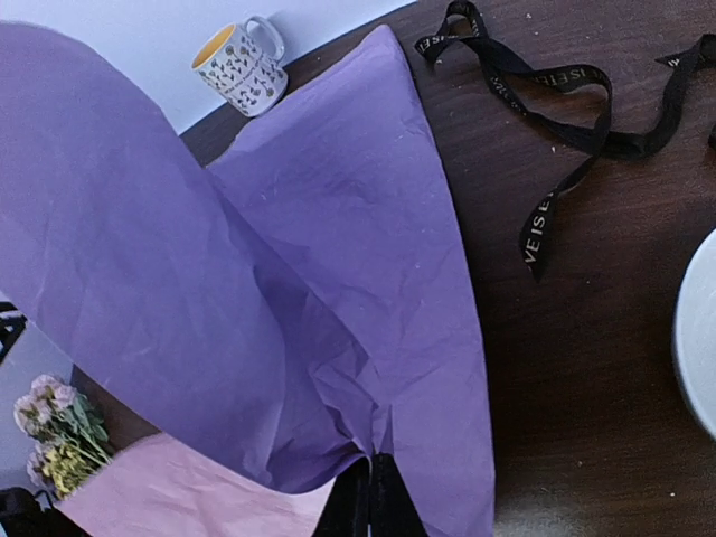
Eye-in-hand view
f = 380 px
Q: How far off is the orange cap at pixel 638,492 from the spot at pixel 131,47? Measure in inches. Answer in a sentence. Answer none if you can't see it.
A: none
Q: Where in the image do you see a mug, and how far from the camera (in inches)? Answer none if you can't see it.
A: 241,67, 16.7 inches
